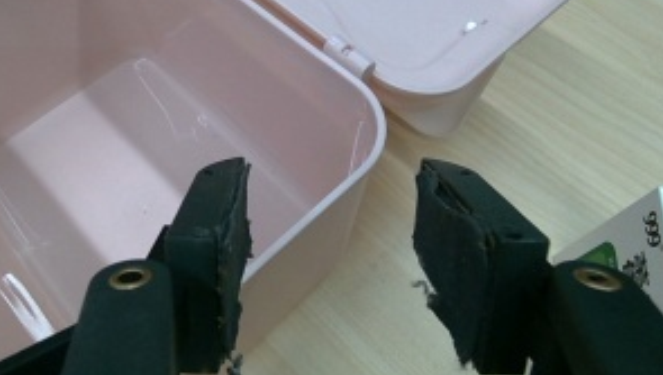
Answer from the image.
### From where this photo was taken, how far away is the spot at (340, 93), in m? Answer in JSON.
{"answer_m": 0.185}

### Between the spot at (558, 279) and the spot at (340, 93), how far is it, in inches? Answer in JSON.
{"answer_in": 5.0}

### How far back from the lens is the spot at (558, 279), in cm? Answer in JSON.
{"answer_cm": 7.1}

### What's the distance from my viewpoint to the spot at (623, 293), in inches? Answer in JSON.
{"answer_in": 2.7}

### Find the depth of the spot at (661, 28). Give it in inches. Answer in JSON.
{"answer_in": 14.6}

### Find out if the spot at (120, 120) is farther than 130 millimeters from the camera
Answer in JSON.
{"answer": true}

